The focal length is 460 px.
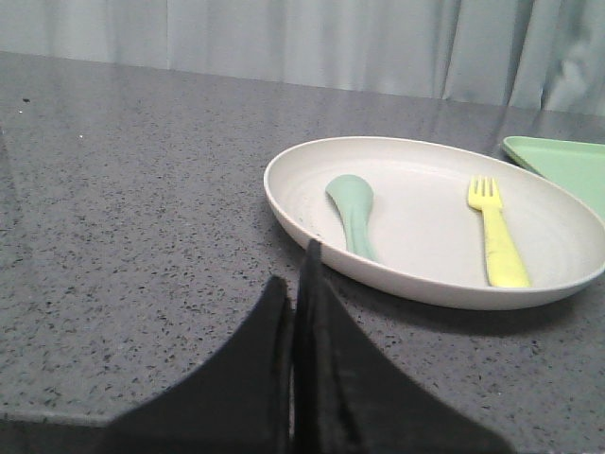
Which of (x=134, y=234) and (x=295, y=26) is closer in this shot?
(x=134, y=234)

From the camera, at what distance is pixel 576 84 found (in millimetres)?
755

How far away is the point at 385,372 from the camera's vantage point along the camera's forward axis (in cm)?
7.6

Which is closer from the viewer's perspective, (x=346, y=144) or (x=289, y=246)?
(x=289, y=246)

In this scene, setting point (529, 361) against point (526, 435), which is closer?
point (526, 435)

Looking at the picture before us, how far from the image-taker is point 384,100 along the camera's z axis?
709mm

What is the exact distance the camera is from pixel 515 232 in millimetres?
333

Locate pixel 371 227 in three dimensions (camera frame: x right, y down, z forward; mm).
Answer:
(48, 15, 325)

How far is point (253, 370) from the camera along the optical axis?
7.5 centimetres

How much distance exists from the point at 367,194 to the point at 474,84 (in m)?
0.503

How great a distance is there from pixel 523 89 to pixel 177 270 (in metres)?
0.694

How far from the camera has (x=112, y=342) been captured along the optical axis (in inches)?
8.12

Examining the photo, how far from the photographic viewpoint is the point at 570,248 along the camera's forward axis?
30.2 centimetres

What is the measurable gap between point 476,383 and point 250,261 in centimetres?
13.6

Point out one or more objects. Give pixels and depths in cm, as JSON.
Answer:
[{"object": "teal-green rounded utensil", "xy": [353, 207], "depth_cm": 32.6}, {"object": "pale-yellow fork", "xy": [498, 242], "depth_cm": 29.7}, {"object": "cream-white plate", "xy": [425, 284], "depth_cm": 22.7}]

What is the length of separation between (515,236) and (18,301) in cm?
30.4

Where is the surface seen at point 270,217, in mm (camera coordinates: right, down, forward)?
(-23, 8, 331)

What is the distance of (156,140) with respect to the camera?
1.460 feet
